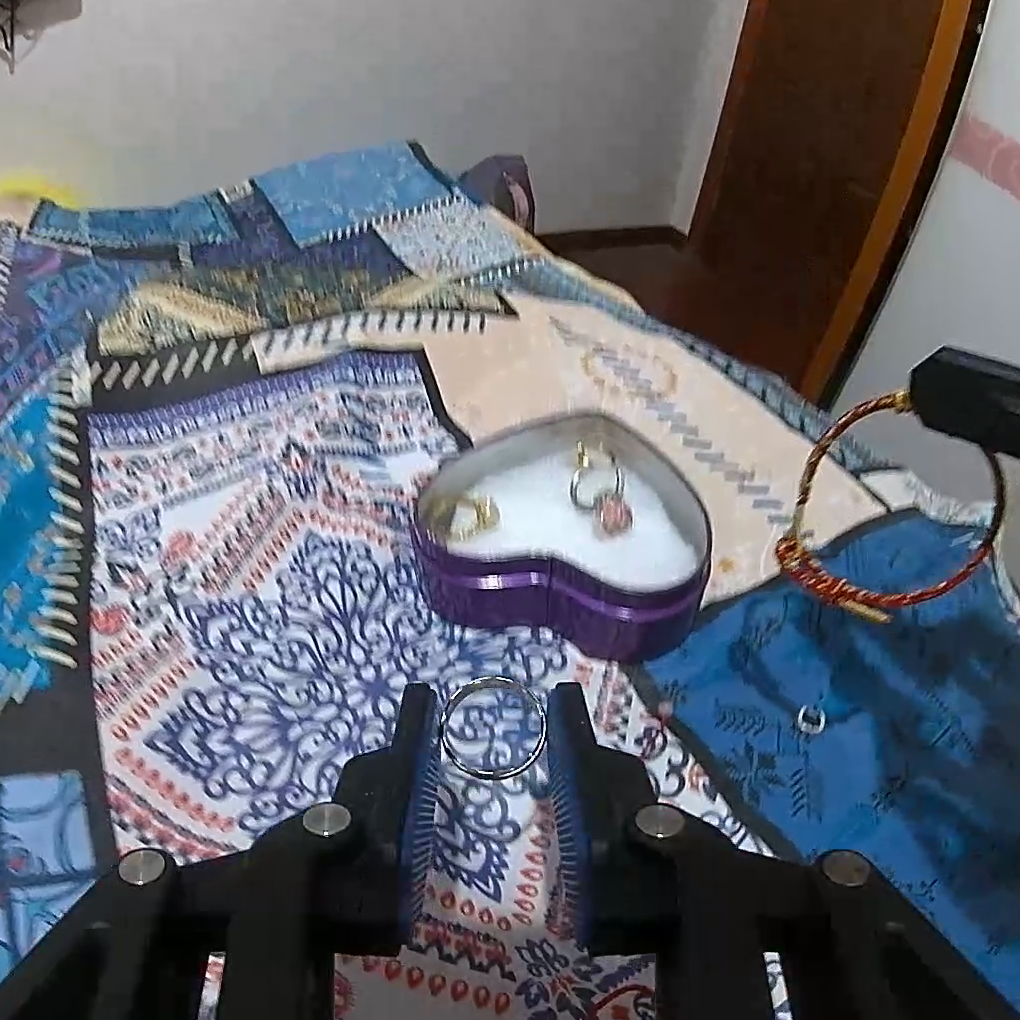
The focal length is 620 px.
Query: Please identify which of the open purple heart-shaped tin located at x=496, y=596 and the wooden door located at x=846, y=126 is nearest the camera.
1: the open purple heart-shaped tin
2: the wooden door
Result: 1
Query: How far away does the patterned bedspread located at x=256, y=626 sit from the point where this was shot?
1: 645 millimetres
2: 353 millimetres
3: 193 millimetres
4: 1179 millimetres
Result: 3
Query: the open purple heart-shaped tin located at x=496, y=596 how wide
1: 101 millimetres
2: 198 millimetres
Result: 1
